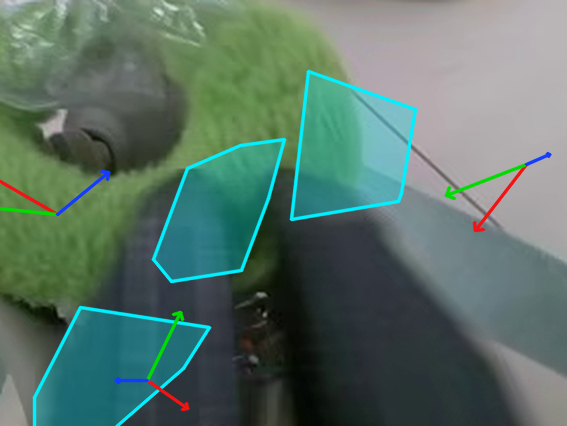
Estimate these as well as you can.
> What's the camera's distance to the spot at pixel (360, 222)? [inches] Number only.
3.6
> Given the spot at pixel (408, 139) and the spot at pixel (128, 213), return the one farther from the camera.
spot at pixel (408, 139)
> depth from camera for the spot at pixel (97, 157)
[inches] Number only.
4.4
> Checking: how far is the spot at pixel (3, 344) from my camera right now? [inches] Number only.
4.1
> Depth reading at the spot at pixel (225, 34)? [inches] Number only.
4.4
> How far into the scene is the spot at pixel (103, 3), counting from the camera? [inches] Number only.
4.6
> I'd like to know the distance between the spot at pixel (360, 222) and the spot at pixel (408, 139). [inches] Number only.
9.7
